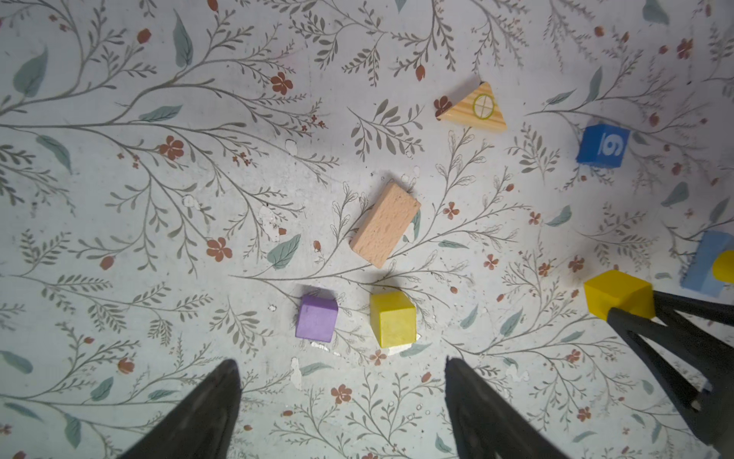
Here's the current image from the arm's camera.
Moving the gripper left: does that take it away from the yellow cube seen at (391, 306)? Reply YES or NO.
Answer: YES
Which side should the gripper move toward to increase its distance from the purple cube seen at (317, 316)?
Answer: right
